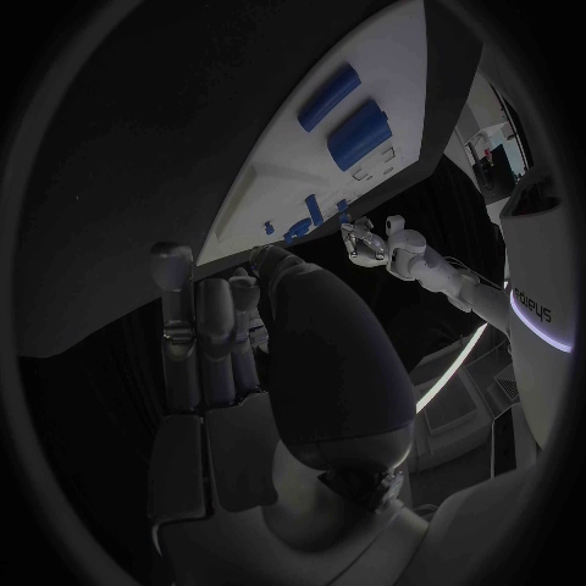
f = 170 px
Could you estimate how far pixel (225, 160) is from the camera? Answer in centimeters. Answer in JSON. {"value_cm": 11.8}
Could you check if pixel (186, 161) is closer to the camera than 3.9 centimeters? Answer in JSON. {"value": false}
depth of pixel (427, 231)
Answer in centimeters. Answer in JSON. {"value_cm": 107.5}
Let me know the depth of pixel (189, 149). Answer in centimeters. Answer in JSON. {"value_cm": 8.9}
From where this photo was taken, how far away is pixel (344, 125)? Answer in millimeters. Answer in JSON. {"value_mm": 118}
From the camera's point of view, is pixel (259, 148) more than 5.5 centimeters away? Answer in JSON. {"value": true}
